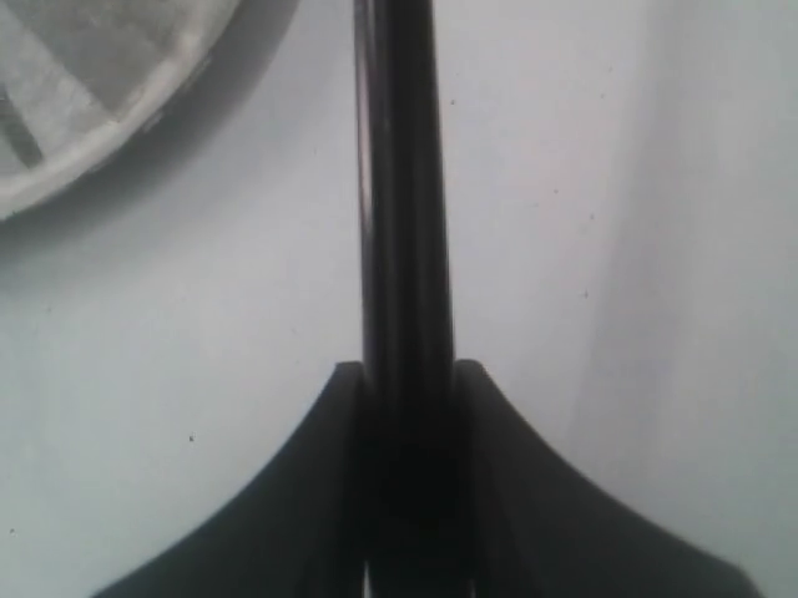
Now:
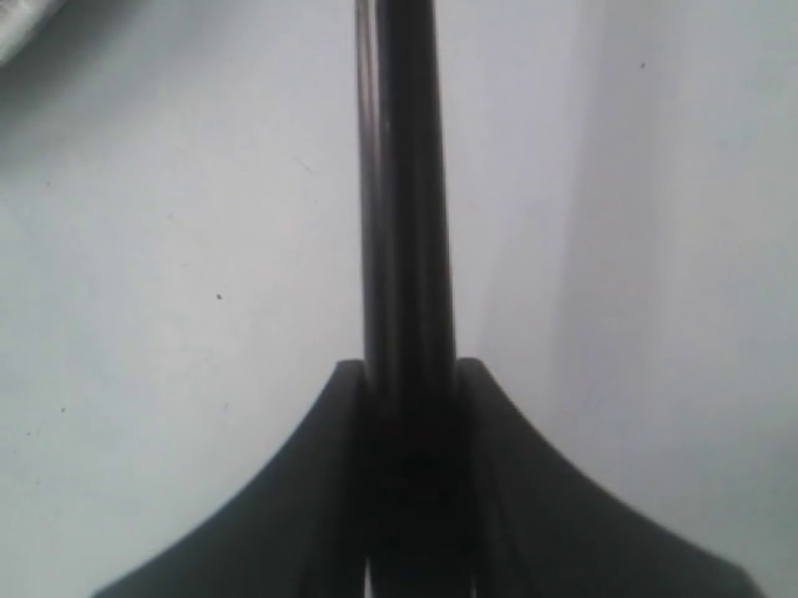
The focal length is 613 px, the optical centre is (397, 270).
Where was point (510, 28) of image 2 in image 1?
[484, 236]
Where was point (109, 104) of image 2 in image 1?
[120, 239]
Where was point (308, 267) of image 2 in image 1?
[279, 418]
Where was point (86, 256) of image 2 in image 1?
[67, 377]
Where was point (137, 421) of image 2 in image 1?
[82, 551]
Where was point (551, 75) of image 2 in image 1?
[514, 281]
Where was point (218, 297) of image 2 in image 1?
[188, 435]
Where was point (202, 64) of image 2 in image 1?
[214, 219]
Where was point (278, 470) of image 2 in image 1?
on the gripper
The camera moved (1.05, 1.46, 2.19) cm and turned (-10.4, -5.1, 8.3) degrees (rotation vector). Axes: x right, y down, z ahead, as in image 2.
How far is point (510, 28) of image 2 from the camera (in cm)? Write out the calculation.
Same point in image 1: (484, 236)
Lens distortion: small
With the camera's turn undone = (484, 236) rotated by (10.4, 5.1, -8.3) degrees = (529, 104)
Shift in y = 104 - 28 = 76 px
Pixels from centre = 104 - 270 = -166 px
Depth = (focal length * move down - pixels from centre * move ahead) / shift = (613 * 1.46 - (-166) * 2.19) / 76 = (894.98 - (-363.54)) / 76 = 1258.52 / 76 = 16.6 cm
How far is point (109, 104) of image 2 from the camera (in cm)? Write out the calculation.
Same point in image 1: (120, 239)
Lens distortion: small
With the camera's turn undone = (120, 239) rotated by (10.4, 5.1, -8.3) degrees = (169, 165)
Shift in y = 165 - 104 = 61 px
Pixels from centre = 165 - 270 = -105 px
Depth = (focal length * move down - pixels from centre * move ahead) / shift = (613 * 1.46 - (-105) * 2.19) / 61 = (894.98 - (-229.95)) / 61 = 1124.93 / 61 = 18.4 cm
